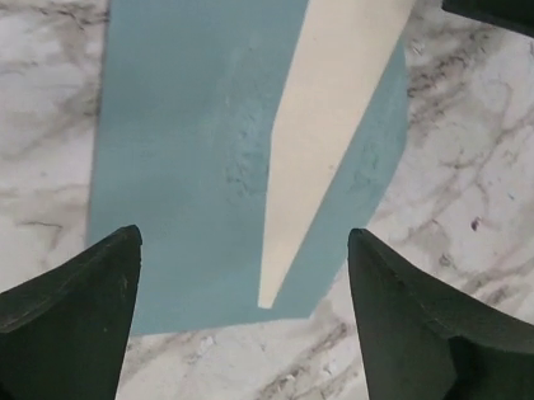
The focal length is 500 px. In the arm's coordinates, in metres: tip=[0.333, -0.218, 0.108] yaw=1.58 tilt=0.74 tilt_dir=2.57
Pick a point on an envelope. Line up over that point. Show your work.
Envelope: at (192, 120)
Spot straight below the gripper: (160, 166)
Gap right in the picture ~ 0.016 m
Gap up in the picture ~ 0.021 m
Picture right, in the arm's axes = (cos(yaw), sin(yaw)) = (cos(1.58), sin(1.58)) = (-0.009, 1.000)
Picture up, in the arm's axes = (-sin(yaw), cos(yaw)) = (-1.000, -0.009)
Move = gap right * picture right + gap up * picture up = 0.016 * (-0.009, 1.000) + 0.021 * (-1.000, -0.009) = (-0.021, 0.016) m
New position = tip + move = (0.333, -0.218) + (-0.021, 0.016) = (0.312, -0.202) m
Length of the move = sqrt((-0.021)**2 + 0.016**2) = 0.026 m
Lined up before the move (within 0.02 m)? 0.026 >= 0.02, so no
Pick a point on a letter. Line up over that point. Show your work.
Letter: at (328, 94)
Spot straight below the gripper: (160, 166)
Gap right in the picture ~ 0.090 m
Gap up in the picture ~ 0.029 m
Picture right, in the arm's axes = (cos(yaw), sin(yaw)) = (cos(1.58), sin(1.58)) = (-0.009, 1.000)
Picture up, in the arm's axes = (-sin(yaw), cos(yaw)) = (-1.000, -0.009)
Move = gap right * picture right + gap up * picture up = 0.090 * (-0.009, 1.000) + 0.029 * (-1.000, -0.009) = (-0.030, 0.090) m
New position = tip + move = (0.333, -0.218) + (-0.030, 0.090) = (0.303, -0.128) m
Length of the move = sqrt((-0.030)**2 + 0.090**2) = 0.095 m
Lined up before the move (within 0.02 m)? 0.095 >= 0.02, so no
